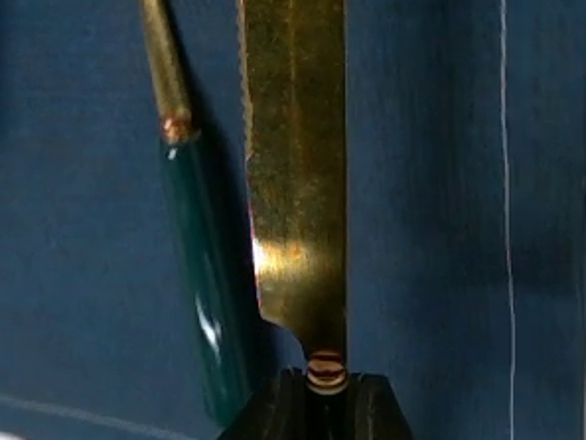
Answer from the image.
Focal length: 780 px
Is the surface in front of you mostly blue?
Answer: Yes, the surface is mostly blue.
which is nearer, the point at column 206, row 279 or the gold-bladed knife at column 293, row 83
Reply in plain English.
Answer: The gold-bladed knife is in front.
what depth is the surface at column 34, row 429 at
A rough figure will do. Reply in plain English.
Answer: The depth is 0.27 m.
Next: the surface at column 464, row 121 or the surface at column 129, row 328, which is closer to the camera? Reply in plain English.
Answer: Going with the surface at column 464, row 121.
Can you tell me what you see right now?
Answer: I see a gold-coloured serrated knife blade extending up from between my dark gripper fingers, with a gold utensil with a dark green handle lying to its left.
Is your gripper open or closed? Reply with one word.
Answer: Closed
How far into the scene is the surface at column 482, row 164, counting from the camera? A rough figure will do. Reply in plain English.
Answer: Looks like 0.15 m.
